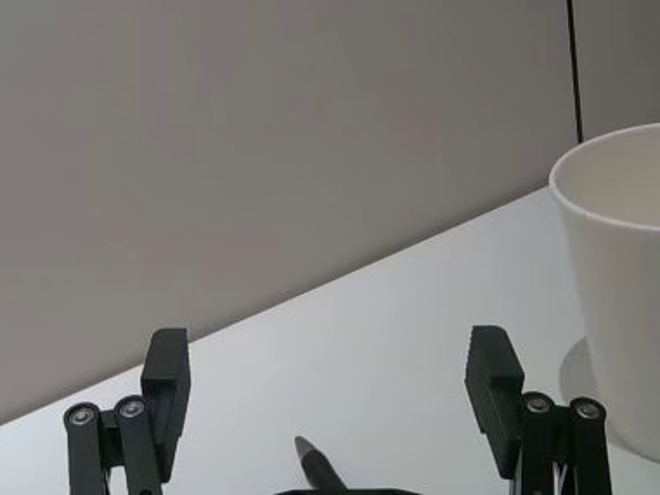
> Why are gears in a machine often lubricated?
Lubrication reduces friction and wear between the gear teeth.
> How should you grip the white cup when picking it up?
Gently, so it isn't crushed
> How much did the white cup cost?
I can't tell the cup's price from a photo.
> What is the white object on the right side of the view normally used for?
Holding drinks
> farther from camera: the black pen located at (316, 459) or the spot at (56, 430)?
spot at (56, 430)
